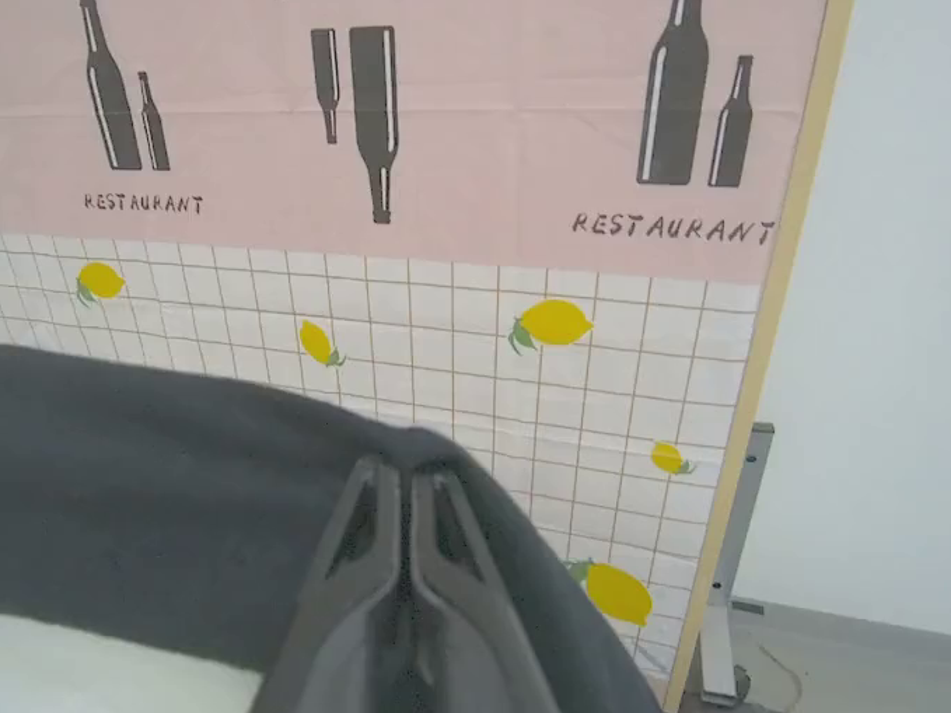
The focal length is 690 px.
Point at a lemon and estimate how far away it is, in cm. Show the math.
Position in the image: (549, 325)
Opposite edges: (513, 328), (586, 318)
Apparent size = √((586 - 513)² + (328 - 318)²) = 74 px
Physical size ≈ 7.5 cm
Distance = focal length × physical size / apparent size = 690 × 7.5 / 74 = 69.9 cm
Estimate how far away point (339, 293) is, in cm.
80.1
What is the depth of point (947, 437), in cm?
80.7
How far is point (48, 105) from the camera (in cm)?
81.5
